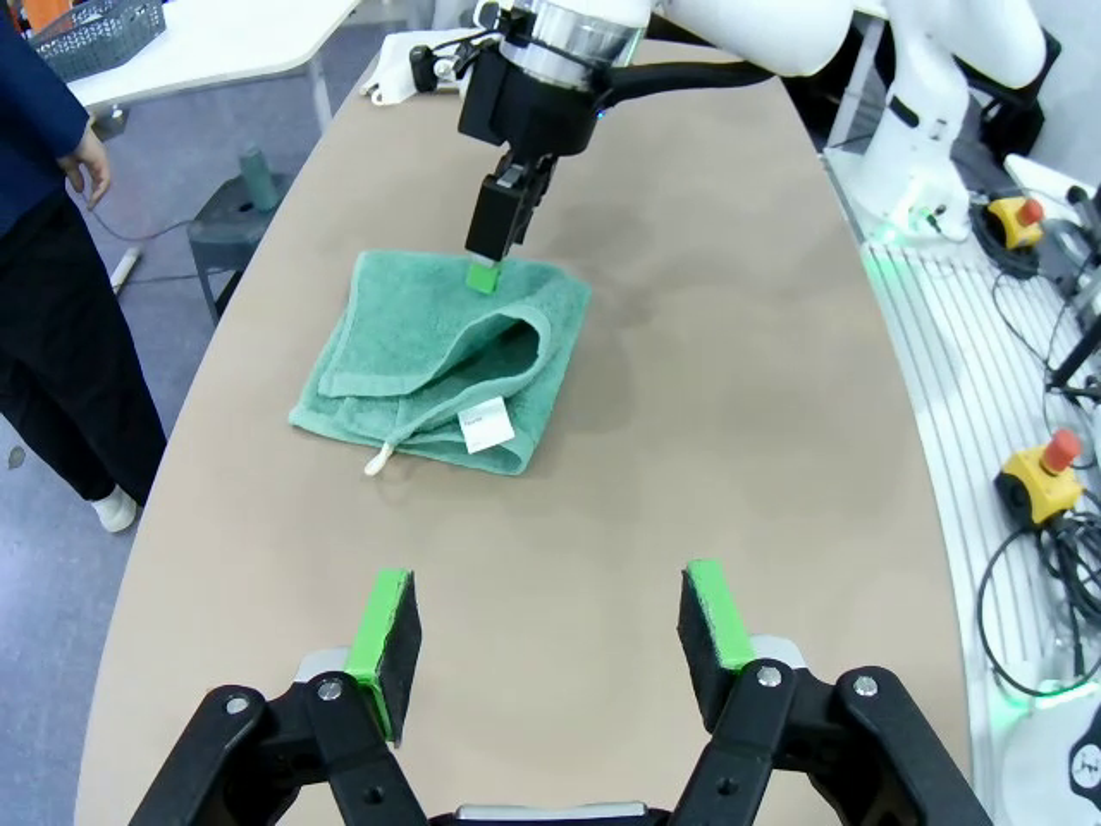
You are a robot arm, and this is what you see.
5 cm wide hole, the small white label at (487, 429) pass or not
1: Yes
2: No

1

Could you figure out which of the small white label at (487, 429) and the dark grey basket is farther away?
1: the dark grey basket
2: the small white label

1

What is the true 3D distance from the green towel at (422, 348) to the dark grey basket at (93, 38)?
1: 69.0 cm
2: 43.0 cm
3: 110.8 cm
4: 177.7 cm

3

